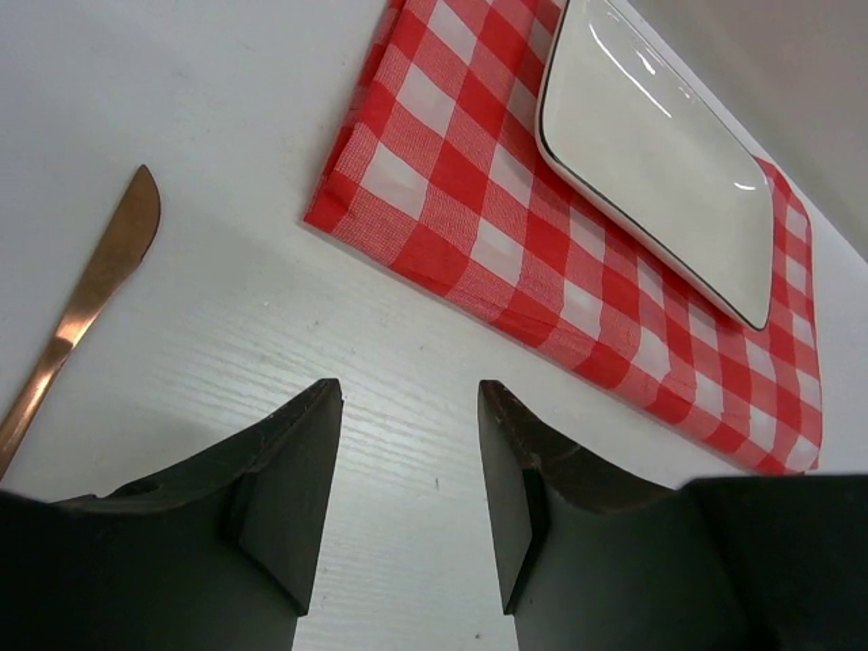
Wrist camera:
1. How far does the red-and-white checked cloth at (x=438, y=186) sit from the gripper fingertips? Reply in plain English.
The fingertips are 14.0cm from the red-and-white checked cloth.
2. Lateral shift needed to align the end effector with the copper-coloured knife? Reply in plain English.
10.8cm to the left, approximately.
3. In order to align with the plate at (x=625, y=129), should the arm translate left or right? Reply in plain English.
Pretty sure it's right.
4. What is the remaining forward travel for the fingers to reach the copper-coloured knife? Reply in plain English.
The copper-coloured knife is 6.5cm ahead.
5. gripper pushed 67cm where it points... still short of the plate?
Nope
